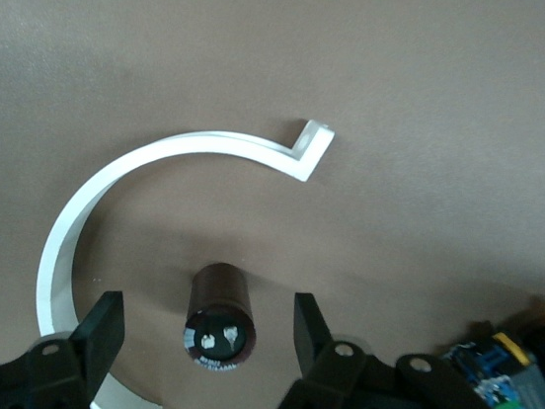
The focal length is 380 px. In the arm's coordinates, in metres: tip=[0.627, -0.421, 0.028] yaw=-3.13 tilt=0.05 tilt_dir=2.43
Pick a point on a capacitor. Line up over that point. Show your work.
Capacitor: pixel (220, 322)
Going straight down, the gripper lands at: (208, 321)
Gap right in the picture: about 0.006 m
Gap up in the picture: about 0.006 m
Picture right, in the arm's axes = (cos(yaw), sin(yaw)) = (cos(-3.13), sin(-3.13)) = (-1.000, -0.012)
Picture up, in the arm's axes = (-sin(yaw), cos(yaw)) = (0.012, -1.000)
Move = gap right * picture right + gap up * picture up = 0.006 * (-1.000, -0.012) + 0.006 * (0.012, -1.000) = (-0.006, -0.006) m
Goal = tip + move = (0.627, -0.421) + (-0.006, -0.006) = (0.621, -0.427) m
Length of the move = sqrt((-0.006)^2 + (-0.006)^2) = 0.008 m
Lined up before the move (within 0.02 m)? 0.008 < 0.02, so yes
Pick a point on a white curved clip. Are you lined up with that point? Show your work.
White curved clip: pixel (89, 195)
Going straight down, the gripper lands at: (208, 321)
Gap right in the picture: about -0.048 m
Gap up in the picture: about 0.056 m
Picture right, in the arm's axes = (cos(yaw), sin(yaw)) = (cos(-3.13), sin(-3.13)) = (-1.000, -0.012)
Picture up, in the arm's axes = (-sin(yaw), cos(yaw)) = (0.012, -1.000)
Move = gap right * picture right + gap up * picture up = -0.048 * (-1.000, -0.012) + 0.056 * (0.012, -1.000) = (0.049, -0.055) m
Goal = tip + move = (0.627, -0.421) + (0.049, -0.055) = (0.676, -0.476) m
Length of the move = sqrt(0.049^2 + (-0.055)^2) = 0.074 m
Lined up (within 0.02 m)? 0.074 >= 0.02, so no
